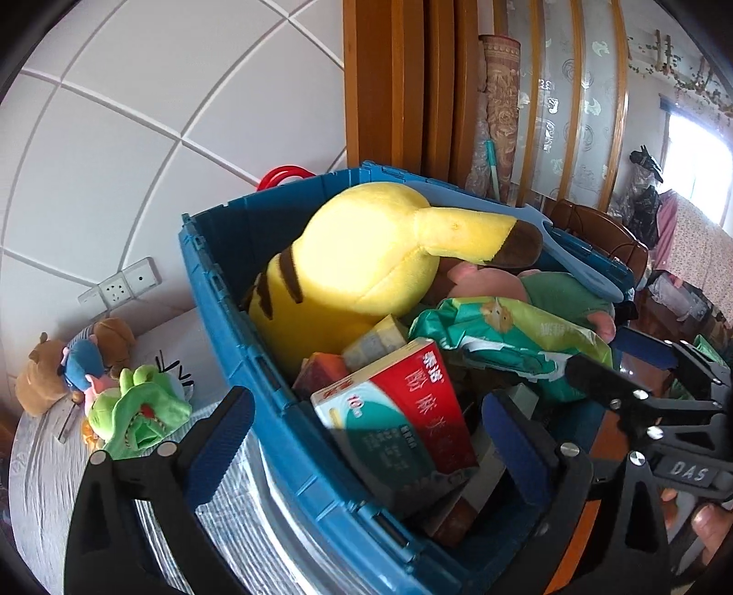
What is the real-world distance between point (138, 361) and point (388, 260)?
0.687m

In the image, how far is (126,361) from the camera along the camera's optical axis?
1.626 ft

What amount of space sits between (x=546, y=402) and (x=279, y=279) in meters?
0.260

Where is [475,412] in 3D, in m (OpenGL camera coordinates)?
(0.094, -0.088, -0.218)

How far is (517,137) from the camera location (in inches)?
36.80

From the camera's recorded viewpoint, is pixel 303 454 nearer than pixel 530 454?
No

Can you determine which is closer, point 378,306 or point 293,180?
point 378,306

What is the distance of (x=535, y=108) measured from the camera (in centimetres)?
87.1

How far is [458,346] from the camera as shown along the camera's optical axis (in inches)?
5.94

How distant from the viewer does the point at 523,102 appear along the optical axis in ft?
2.925

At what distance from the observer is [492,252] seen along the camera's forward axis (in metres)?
0.177

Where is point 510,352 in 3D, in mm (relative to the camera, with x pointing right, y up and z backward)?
(94, -27, -165)

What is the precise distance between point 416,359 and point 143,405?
1.466 ft

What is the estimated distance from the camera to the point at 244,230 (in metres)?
0.476

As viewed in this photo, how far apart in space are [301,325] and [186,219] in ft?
1.000

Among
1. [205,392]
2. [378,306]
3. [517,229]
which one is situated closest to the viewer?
[517,229]

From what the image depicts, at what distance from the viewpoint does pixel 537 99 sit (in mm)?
835
